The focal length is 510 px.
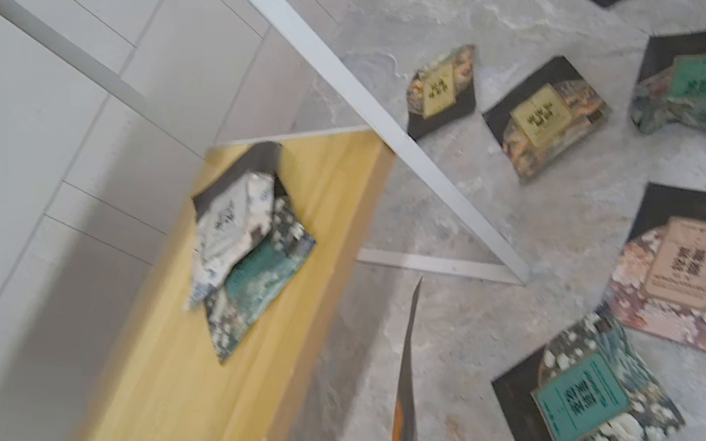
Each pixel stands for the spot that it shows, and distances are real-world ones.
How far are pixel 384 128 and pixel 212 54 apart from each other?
0.459 m

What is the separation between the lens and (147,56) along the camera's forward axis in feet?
1.968

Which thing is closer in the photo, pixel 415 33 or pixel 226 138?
pixel 415 33

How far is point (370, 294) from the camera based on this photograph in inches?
17.43

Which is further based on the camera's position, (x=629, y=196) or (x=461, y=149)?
(x=461, y=149)

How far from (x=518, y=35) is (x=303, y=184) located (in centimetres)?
28.9

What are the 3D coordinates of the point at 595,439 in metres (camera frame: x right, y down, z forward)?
(0.136, 0.115, 0.269)

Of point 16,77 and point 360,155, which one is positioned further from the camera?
point 16,77

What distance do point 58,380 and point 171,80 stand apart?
1.067 ft

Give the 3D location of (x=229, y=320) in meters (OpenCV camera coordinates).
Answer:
(-0.059, 0.047, 0.260)

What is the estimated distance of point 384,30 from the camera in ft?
2.067

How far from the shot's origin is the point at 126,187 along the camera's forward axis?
0.599 metres

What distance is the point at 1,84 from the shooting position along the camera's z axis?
0.530m

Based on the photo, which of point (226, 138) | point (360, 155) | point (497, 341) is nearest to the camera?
point (360, 155)

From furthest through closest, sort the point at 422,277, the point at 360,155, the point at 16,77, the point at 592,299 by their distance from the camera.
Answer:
the point at 16,77 → the point at 422,277 → the point at 592,299 → the point at 360,155

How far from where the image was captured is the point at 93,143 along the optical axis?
1.897ft

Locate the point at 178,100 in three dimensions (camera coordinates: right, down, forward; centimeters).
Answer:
(-19.6, -12.7, 62.2)

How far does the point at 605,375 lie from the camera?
27.8 cm

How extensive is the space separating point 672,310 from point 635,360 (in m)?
0.034

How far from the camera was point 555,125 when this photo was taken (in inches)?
14.99

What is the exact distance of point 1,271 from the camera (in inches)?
21.31

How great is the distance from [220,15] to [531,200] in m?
0.447

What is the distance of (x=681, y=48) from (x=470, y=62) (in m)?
0.189
